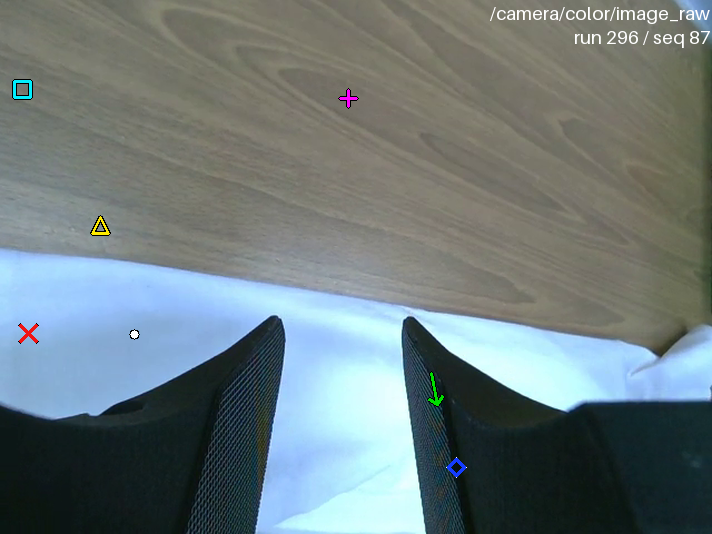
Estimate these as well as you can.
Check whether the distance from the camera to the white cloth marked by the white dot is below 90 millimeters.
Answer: no
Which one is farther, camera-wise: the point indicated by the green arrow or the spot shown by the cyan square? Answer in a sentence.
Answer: Between the point indicated by the green arrow and the spot shown by the cyan square, the more distant from the lens is the spot shown by the cyan square.
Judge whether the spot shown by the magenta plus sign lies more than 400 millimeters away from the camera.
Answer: no
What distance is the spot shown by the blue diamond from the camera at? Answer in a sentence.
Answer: The distance from the camera to the spot shown by the blue diamond is 67 millimeters.
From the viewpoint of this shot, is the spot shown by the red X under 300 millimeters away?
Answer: yes
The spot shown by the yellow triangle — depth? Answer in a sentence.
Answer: The depth of the spot shown by the yellow triangle is 176 millimeters.
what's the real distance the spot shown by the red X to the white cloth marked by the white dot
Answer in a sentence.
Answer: The actual distance between the spot shown by the red X and the white cloth marked by the white dot is close to 36 millimeters.
